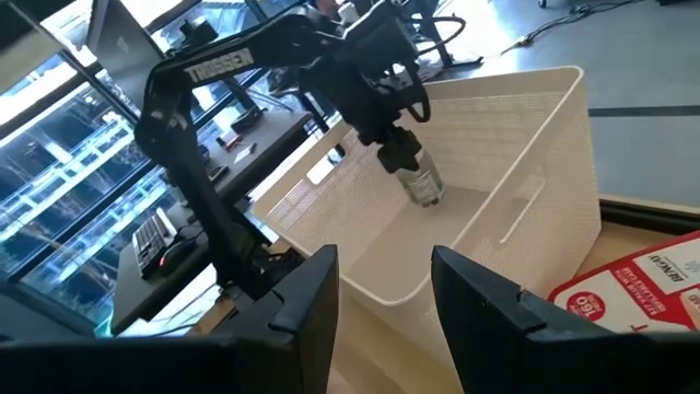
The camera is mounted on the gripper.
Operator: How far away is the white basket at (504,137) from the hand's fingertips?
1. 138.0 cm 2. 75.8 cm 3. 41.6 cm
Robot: 3.
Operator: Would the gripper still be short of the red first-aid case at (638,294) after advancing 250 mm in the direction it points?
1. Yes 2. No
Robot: 2.
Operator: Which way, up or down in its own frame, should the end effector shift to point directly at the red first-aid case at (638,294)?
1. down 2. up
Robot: 1.
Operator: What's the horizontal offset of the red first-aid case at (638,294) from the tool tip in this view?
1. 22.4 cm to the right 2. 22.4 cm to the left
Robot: 1.
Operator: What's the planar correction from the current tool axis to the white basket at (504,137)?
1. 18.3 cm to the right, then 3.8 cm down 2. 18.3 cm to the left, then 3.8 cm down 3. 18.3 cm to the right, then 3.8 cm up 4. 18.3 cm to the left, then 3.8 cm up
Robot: 1.
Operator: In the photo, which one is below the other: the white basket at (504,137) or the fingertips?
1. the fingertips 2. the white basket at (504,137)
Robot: 1.
